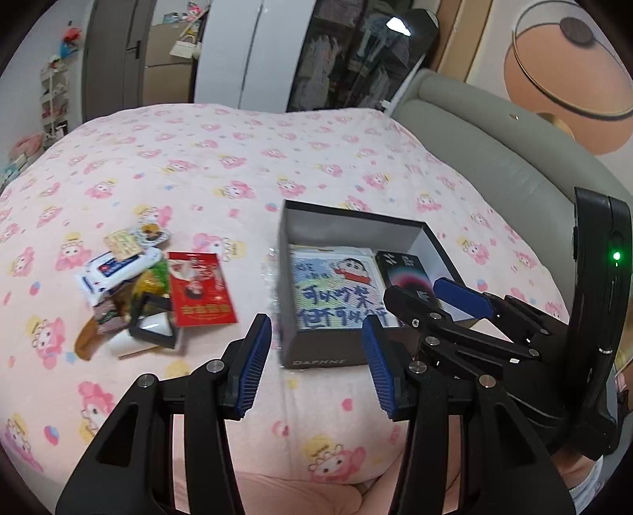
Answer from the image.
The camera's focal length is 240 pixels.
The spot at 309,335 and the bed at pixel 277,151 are 0.706 m apart.
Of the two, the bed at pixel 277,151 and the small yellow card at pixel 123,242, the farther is the bed.
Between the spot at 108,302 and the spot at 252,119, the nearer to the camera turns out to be the spot at 108,302.
